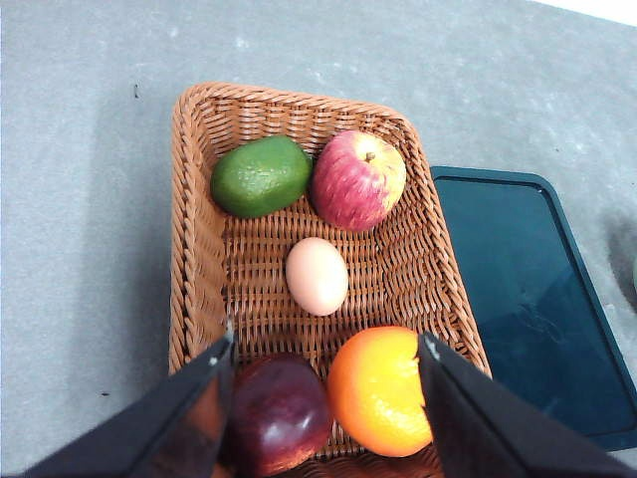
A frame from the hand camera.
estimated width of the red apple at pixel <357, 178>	68 millimeters
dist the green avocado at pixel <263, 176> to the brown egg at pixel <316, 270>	76 millimeters
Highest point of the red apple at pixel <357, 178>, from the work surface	81 millimeters
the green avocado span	77 millimeters
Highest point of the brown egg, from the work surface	50 millimeters
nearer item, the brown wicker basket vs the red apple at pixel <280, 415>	the red apple
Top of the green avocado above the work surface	67 millimeters
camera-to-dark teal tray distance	405 millimeters
